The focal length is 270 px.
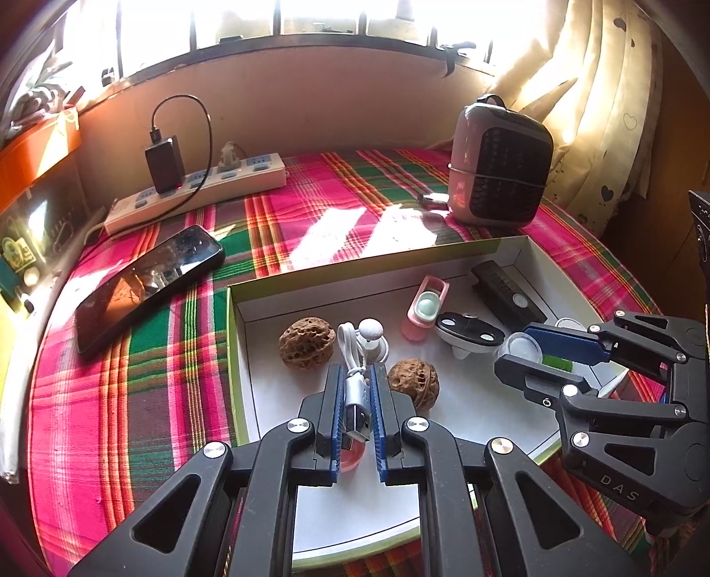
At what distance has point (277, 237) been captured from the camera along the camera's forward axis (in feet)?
0.76

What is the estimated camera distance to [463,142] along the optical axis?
20.8 cm

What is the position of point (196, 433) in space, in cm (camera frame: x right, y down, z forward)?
(-8.8, 7.3, 12.0)

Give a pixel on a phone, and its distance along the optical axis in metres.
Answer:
(147,284), 0.177 metres

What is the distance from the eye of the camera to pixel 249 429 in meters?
0.11

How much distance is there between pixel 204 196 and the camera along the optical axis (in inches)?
10.72

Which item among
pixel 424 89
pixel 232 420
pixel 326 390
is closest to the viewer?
pixel 326 390

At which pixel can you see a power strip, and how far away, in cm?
[200,187], 26.2 cm

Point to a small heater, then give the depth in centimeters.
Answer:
[499,164], 20.9 centimeters

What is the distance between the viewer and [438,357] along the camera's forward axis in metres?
0.16

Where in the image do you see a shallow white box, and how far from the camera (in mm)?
[519,253], 213 mm

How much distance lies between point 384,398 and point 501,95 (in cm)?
55.9

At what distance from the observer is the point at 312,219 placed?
0.26m

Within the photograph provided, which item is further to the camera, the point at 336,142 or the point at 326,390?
the point at 336,142

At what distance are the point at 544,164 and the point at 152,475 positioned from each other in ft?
1.33

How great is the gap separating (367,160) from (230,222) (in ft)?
0.79

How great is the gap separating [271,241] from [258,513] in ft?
0.71

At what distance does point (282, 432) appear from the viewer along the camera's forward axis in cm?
7.4

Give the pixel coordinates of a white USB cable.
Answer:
(357,391)

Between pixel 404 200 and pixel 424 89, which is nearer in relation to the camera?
pixel 404 200

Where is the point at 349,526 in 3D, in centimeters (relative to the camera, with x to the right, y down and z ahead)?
(-0.2, 10.4, 9.5)

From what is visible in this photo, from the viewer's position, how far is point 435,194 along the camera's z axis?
0.30 m
